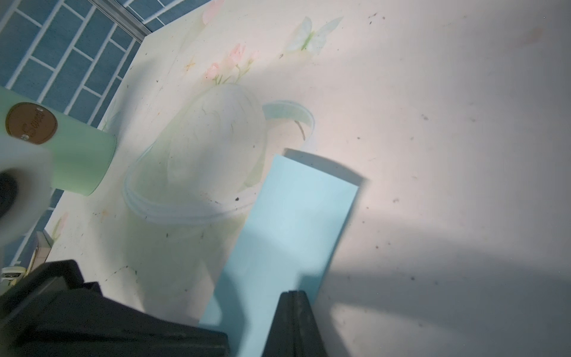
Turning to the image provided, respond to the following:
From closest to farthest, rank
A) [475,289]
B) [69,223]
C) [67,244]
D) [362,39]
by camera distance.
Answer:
[475,289] < [362,39] < [67,244] < [69,223]

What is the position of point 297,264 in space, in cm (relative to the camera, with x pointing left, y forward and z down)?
(-0.5, 10.3, 3.8)

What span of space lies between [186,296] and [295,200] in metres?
0.10

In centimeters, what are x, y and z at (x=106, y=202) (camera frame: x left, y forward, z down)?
(25.3, 27.9, 2.3)

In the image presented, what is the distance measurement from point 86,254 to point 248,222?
277mm

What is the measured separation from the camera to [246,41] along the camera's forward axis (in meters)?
0.21

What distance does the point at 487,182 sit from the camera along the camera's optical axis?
79mm

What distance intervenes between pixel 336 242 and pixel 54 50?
2.282 feet

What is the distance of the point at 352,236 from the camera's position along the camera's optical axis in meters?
0.10

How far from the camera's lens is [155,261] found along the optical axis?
17.5 cm

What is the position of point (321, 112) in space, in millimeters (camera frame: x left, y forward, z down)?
(-22, 132, -45)

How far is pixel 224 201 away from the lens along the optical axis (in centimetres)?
15.3

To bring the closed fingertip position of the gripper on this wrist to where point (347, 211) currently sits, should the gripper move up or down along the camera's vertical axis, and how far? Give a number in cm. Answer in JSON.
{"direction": "up", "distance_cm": 3.8}

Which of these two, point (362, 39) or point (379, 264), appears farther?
point (362, 39)

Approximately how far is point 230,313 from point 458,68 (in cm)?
17.0

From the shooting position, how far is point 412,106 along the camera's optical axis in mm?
103

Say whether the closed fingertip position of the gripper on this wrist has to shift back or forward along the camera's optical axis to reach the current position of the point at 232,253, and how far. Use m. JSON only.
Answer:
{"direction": "forward", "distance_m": 0.032}

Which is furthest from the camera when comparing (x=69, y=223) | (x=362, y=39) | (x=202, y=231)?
(x=69, y=223)

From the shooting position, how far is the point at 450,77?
9.8 cm

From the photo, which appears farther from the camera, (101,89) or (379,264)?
(101,89)

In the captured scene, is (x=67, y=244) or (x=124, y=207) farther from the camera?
(x=67, y=244)

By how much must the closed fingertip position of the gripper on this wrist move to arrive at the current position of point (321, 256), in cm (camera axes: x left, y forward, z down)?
(-1.6, 0.4, -1.8)

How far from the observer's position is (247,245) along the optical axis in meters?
0.12

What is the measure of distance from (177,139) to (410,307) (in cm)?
24.5

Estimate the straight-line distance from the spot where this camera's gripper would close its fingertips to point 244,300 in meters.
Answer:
0.03

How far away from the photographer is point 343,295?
0.09 metres

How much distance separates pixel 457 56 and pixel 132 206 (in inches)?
12.12
